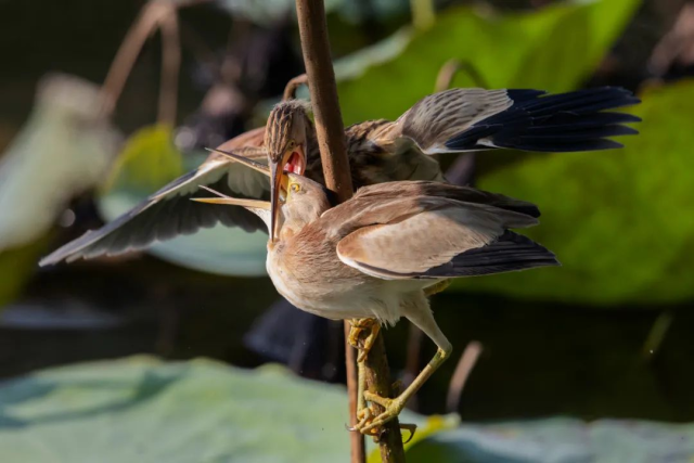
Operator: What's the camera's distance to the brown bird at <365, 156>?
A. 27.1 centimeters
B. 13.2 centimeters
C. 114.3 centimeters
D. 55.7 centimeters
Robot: C. 114.3 centimeters
